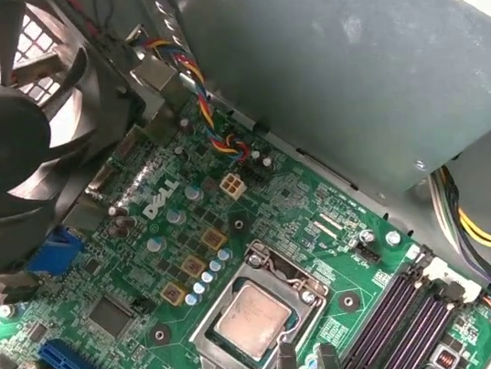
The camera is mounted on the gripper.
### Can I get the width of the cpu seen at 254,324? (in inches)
roughly 1.1 in

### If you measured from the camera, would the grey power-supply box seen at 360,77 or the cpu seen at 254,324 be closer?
the grey power-supply box

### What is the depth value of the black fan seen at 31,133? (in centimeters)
roughly 12.0 cm

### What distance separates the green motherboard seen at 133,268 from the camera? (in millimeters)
roughly 204 mm

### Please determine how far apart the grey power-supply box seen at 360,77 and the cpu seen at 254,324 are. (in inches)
roughly 5.3 in

